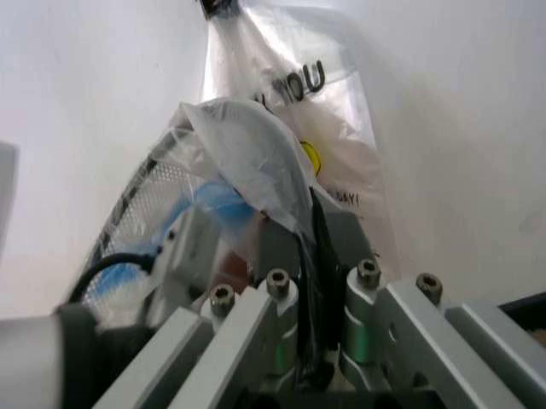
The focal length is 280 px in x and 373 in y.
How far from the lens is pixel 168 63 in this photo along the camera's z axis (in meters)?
0.429

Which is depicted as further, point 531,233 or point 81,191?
point 81,191

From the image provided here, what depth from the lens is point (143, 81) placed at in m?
0.444

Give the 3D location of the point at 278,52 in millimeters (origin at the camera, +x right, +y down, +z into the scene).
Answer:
(11, -151, 361)

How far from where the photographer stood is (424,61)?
37.2 cm

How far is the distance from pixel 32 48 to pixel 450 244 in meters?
0.728

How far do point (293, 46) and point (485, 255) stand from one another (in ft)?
1.277

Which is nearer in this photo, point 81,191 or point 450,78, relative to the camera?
point 450,78

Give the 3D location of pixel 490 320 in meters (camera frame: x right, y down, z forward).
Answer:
(0.056, 0.022, 0.069)

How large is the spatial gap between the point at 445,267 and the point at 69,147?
0.680 m

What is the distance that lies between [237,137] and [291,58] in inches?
9.95

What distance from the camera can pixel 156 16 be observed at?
412 mm

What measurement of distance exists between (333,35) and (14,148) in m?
0.599

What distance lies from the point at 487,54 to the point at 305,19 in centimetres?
24.1

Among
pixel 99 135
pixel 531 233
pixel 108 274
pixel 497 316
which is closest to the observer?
pixel 497 316

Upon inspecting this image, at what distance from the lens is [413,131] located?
1.314 ft

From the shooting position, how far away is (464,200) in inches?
16.43

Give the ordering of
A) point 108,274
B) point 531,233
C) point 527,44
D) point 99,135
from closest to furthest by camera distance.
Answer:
point 108,274 < point 527,44 < point 531,233 < point 99,135

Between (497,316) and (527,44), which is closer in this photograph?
(497,316)

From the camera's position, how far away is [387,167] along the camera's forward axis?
0.422 m

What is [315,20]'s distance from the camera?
365 millimetres

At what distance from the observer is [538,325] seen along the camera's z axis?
17.73 inches

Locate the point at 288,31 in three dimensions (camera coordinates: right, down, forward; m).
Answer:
(0.024, -0.169, 0.354)
